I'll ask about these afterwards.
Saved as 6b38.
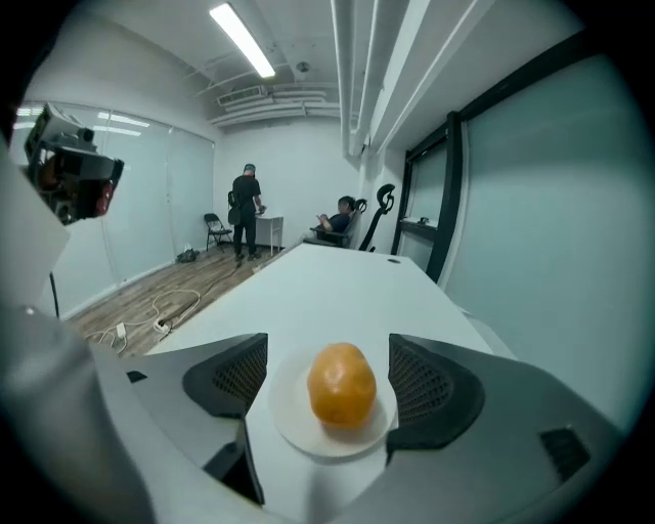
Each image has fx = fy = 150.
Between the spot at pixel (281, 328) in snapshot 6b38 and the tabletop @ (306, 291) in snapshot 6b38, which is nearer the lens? the spot at pixel (281, 328) in snapshot 6b38
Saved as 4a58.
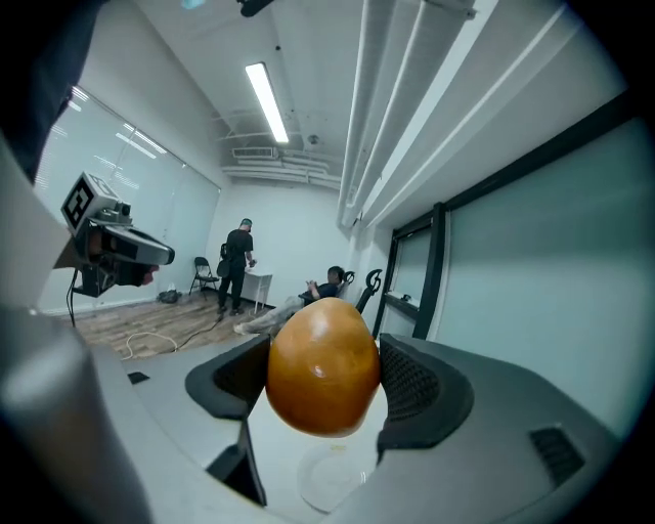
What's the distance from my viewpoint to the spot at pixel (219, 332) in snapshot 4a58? around 1.69 meters
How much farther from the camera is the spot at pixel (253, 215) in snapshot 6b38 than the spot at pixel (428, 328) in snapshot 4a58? 1.33 meters
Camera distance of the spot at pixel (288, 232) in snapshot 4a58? around 3.15 meters
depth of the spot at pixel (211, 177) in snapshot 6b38 around 2.59 meters
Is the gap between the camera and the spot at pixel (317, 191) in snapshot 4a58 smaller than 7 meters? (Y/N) Y
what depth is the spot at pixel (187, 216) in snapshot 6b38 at around 2.19 meters
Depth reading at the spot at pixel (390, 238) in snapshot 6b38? around 1.90 meters
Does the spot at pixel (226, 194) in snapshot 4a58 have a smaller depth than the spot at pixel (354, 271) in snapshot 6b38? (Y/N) N
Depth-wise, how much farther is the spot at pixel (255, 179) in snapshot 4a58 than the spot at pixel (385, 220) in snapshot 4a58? around 1.46 meters
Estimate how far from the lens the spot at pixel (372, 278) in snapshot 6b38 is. around 0.52 meters
